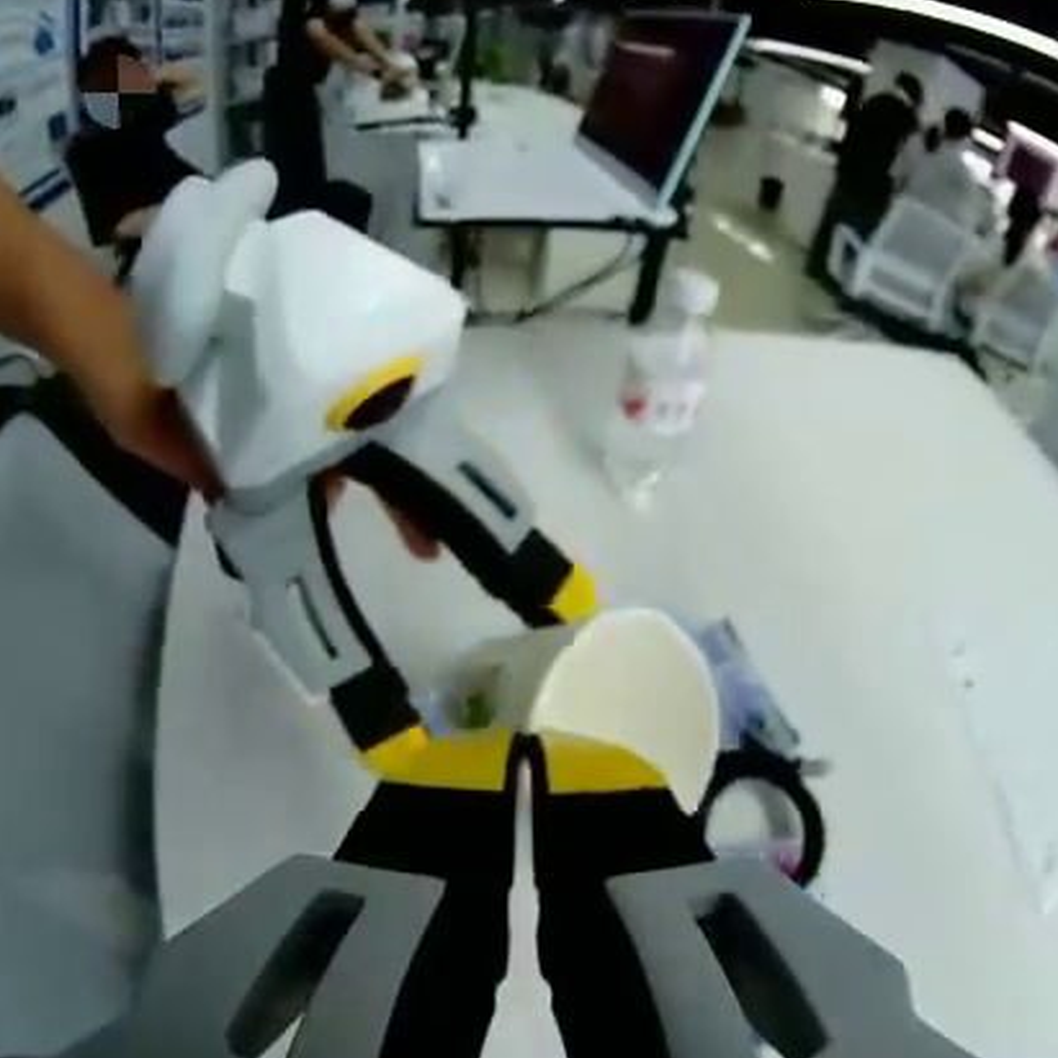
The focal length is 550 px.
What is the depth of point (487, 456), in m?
0.190
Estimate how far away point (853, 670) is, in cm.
32.9
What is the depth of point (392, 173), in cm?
147.0
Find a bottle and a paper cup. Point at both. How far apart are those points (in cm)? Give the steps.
Bottle: pixel (665, 377), depth ≈ 35.6 cm
Paper cup: pixel (621, 675), depth ≈ 14.0 cm
Offset across the image ≈ 14.6 cm
Depth offset = 35.6 − 14.0 = 21.6 cm
Total distance = √(offset across the image² + depth offset²) = √(14.6² + 21.6²) = 26.1 cm
